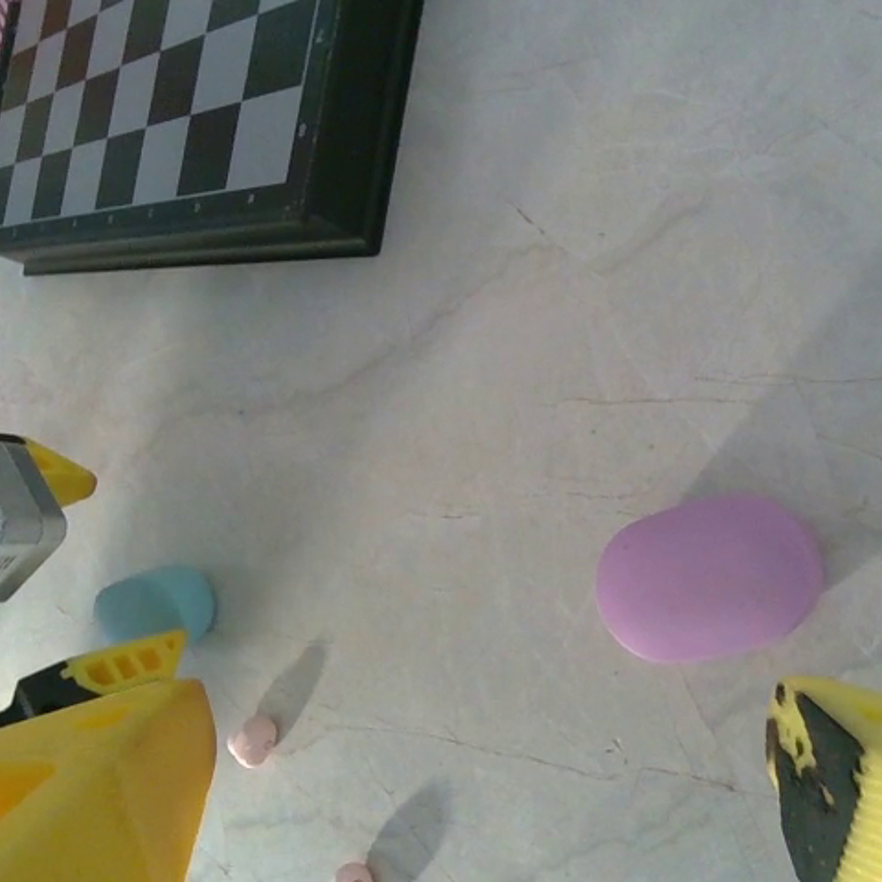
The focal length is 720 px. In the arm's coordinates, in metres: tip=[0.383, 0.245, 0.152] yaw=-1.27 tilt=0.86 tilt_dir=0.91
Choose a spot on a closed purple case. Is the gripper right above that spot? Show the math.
Closed purple case: at (710, 574)
Where the gripper would land: (732, 654)
Error right in the picture ≈ -0.003 m
Error up in the picture ≈ 0.020 m
Picture right, in the arm's axes = (cos(yaw), sin(yaw)) = (cos(-1.27), sin(-1.27)) = (0.296, -0.955)
Picture up, in the arm's axes = (-sin(yaw), cos(yaw)) = (0.955, 0.296)
Move = error right × picture right + error up × picture up = -0.003 × (0.296, -0.955) + 0.020 × (0.955, 0.296) = (0.018, 0.009) m
Goal = tip + move = (0.383, 0.245) + (0.018, 0.009) = (0.401, 0.254) m
Length of the move = √(0.018² + 0.009²) = 0.02012 m
Lined up (within 0.02 m)? 0.02012 ≥ 0.02, so no
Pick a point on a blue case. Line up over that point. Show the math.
Blue case: at (155, 601)
Where the gripper would land: (732, 654)
Error right in the picture ≈ -0.257 m
Error up in the picture ≈ 0.015 m
Picture right, in the arm's axes = (cos(yaw), sin(yaw)) = (cos(-1.27), sin(-1.27)) = (0.296, -0.955)
Picture up, in the arm's axes = (-sin(yaw), cos(yaw)) = (0.955, 0.296)
Move = error right × picture right + error up × picture up = -0.257 × (0.296, -0.955) + 0.015 × (0.955, 0.296) = (-0.062, 0.250) m
Goal = tip + move = (0.383, 0.245) + (-0.062, 0.250) = (0.321, 0.495) m
Length of the move = √((-0.062)² + 0.250²) = 0.258 m
Already lined up (within 0.02 m)? 0.258 ≥ 0.02, so no
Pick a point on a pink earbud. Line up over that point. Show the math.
Pink earbud: at (252, 739)
Where the gripper would land: (732, 654)
Error right in the picture ≈ -0.207 m
Error up in the picture ≈ -0.043 m
Picture right, in the arm's axes = (cos(yaw), sin(yaw)) = (cos(-1.27), sin(-1.27)) = (0.296, -0.955)
Picture up, in the arm's axes = (-sin(yaw), cos(yaw)) = (0.955, 0.296)
Move = error right × picture right + error up × picture up = -0.207 × (0.296, -0.955) + (-0.043) × (0.955, 0.296) = (-0.102, 0.185) m
Goal = tip + move = (0.383, 0.245) + (-0.102, 0.185) = (0.281, 0.430) m
Length of the move = √((-0.102)² + 0.185²) = 0.211 m
Already lined up (within 0.02 m)? 0.211 ≥ 0.02, so no
